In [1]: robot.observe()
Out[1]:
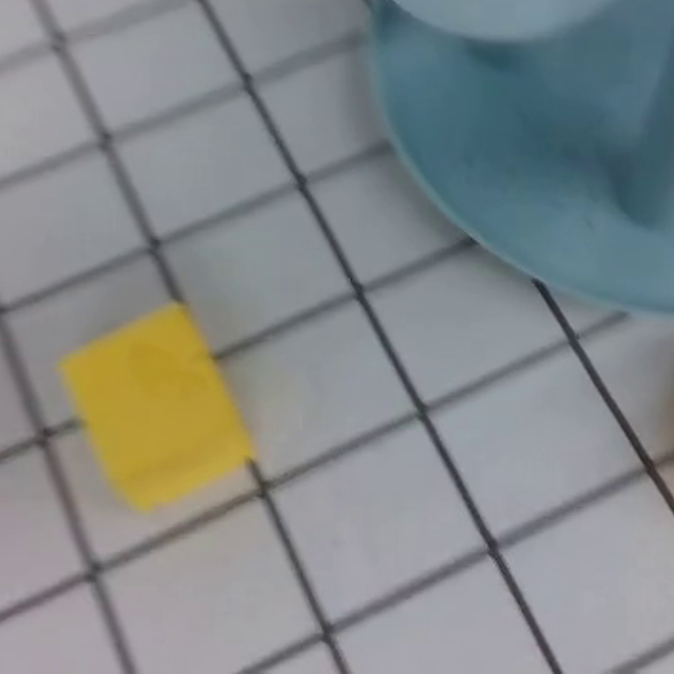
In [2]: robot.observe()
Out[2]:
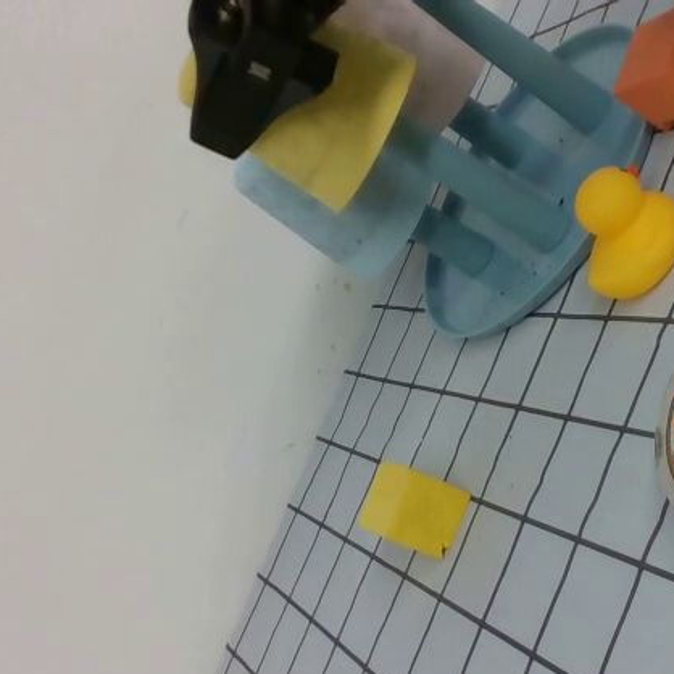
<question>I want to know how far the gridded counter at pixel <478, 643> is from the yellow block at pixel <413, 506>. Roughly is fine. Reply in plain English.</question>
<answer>The gridded counter at pixel <478, 643> and the yellow block at pixel <413, 506> sit about 7 centimeters from each other.</answer>
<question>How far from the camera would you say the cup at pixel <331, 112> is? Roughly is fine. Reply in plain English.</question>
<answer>The scene depth at the cup at pixel <331, 112> is 41 centimeters.</answer>
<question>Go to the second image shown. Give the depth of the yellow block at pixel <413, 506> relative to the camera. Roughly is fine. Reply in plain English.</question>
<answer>The yellow block at pixel <413, 506> appears at a camera distance of 46 centimeters.</answer>
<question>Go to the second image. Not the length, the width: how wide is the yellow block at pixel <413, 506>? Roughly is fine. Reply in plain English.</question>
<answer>The physical width of the yellow block at pixel <413, 506> comes out to 5 centimeters.</answer>
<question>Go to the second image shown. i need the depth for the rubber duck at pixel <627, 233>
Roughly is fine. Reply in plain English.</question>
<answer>The distance from the camera to the rubber duck at pixel <627, 233> comes out to 41 centimeters.</answer>
